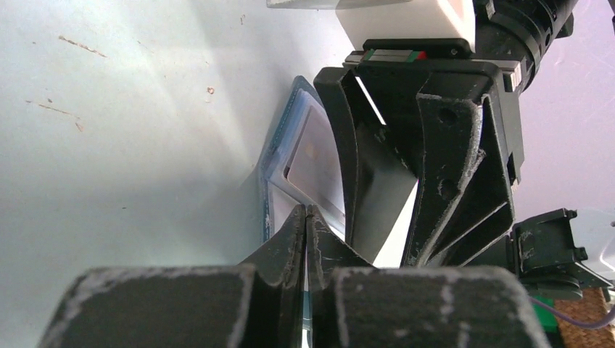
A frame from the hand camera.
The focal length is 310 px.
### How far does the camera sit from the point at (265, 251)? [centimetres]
9.0 cm

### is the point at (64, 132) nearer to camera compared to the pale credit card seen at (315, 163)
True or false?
True

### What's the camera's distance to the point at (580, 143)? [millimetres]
571 mm

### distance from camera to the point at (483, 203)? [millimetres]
153 mm

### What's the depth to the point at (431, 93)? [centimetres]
11.1 cm

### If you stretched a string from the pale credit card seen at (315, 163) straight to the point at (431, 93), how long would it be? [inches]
4.2 in

